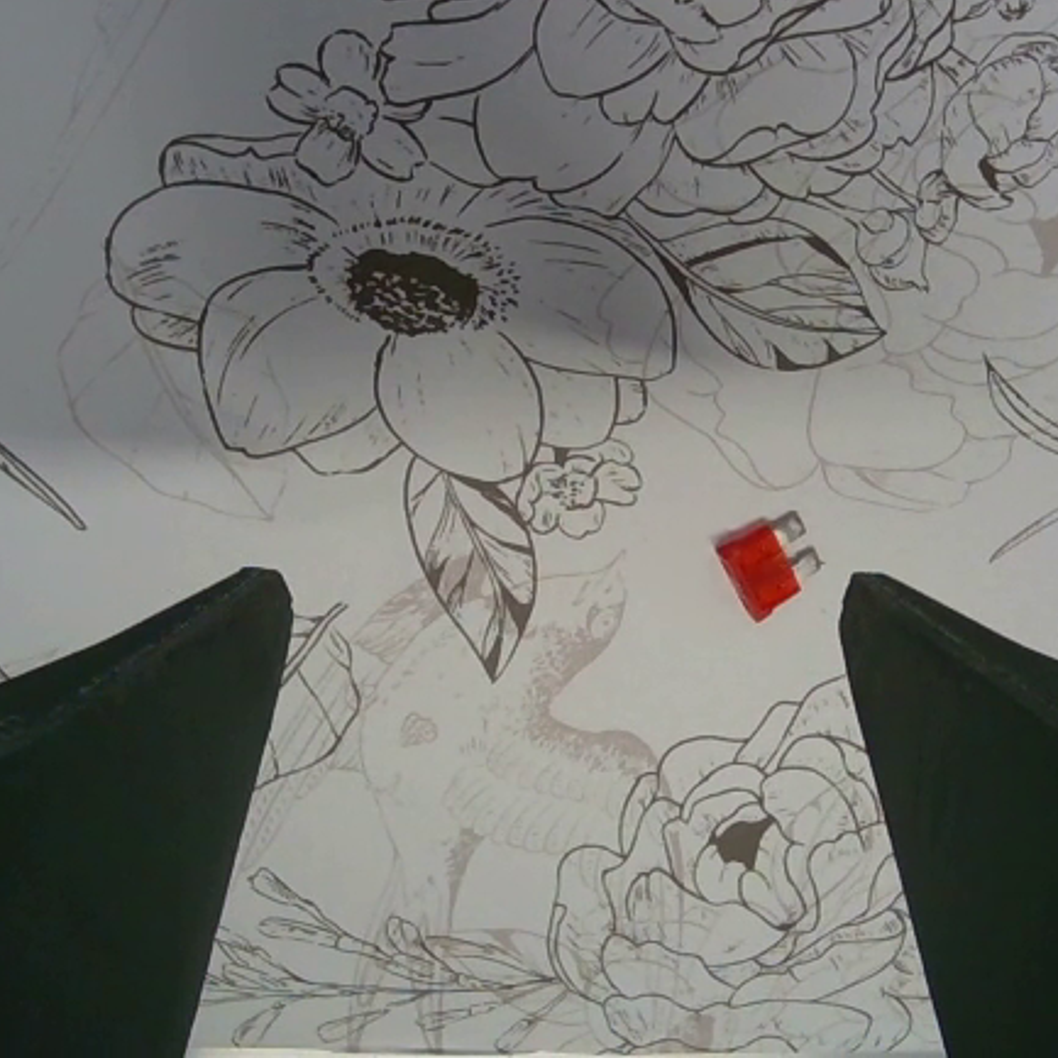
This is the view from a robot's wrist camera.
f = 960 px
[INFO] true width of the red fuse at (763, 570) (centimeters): 1.8
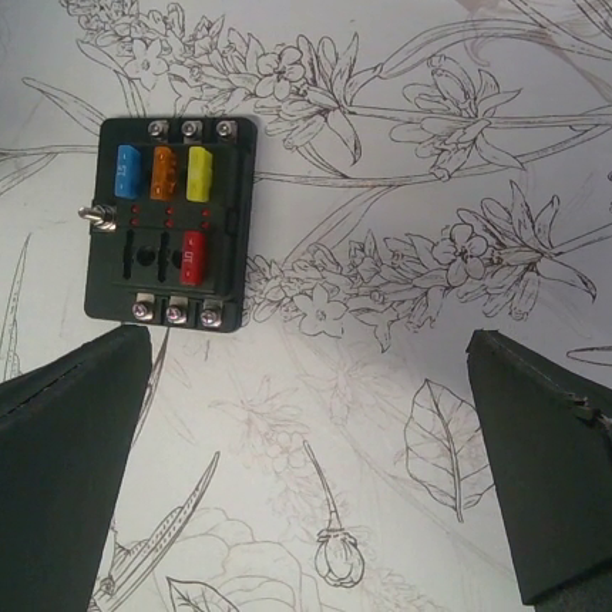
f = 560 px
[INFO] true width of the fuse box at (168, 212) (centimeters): 7.0
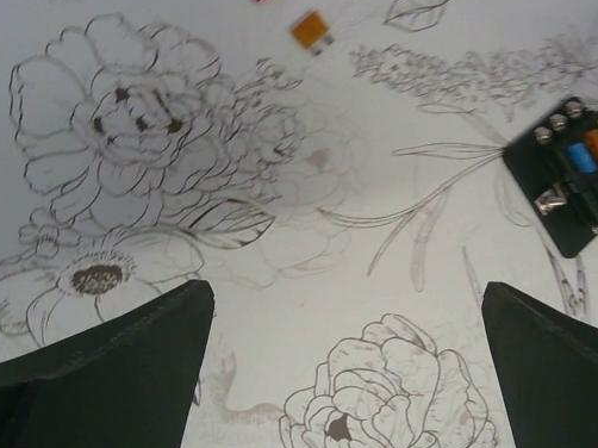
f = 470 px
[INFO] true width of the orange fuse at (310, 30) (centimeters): 1.9
